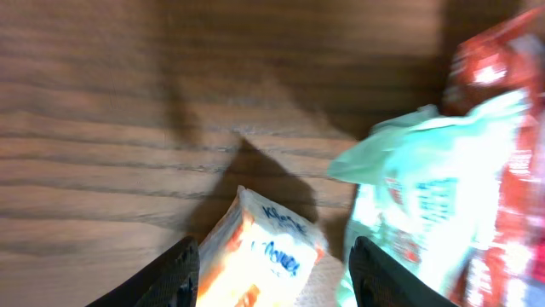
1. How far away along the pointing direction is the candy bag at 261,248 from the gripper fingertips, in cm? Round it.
1
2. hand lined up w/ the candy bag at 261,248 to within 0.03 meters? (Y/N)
Y
